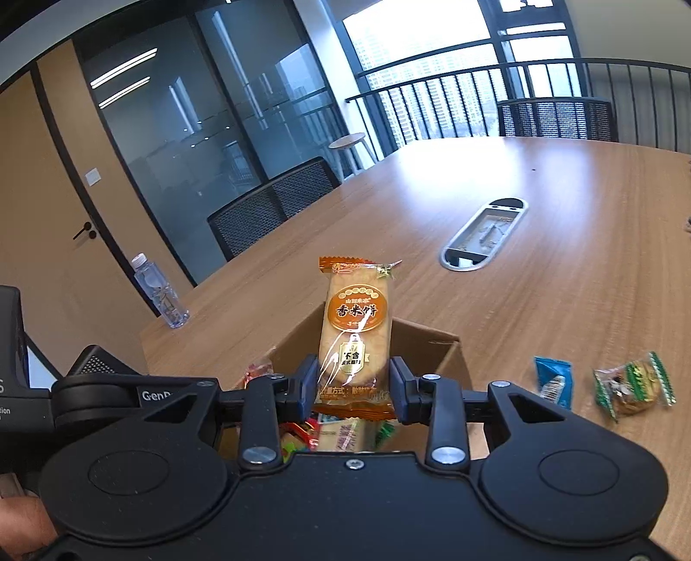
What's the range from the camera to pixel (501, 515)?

around 0.04 m

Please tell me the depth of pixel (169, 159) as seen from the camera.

around 1.65 m

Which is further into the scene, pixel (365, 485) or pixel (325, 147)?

pixel (325, 147)

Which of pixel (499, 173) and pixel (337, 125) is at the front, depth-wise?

pixel (499, 173)

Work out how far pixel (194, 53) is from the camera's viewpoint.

around 1.53 m

